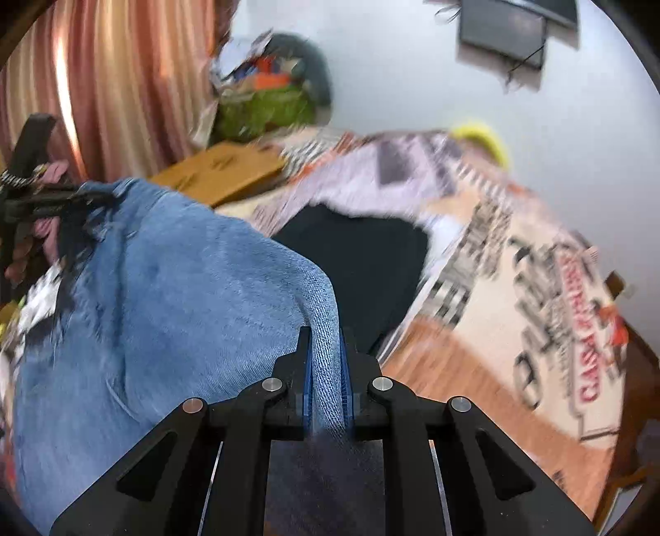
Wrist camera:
Q: The bed seen at <494, 289> — depth in mm?
A: 258
Q: hey which is further back, the surface at <380, 256> or the surface at <445, 365>
A: surface at <380, 256>
Q: Q: distance between the surface at <445, 365> and the surface at <391, 111> in mm?
A: 1392
Q: Could you estimate how far the surface at <391, 111> is from the camera in mm?
A: 1155
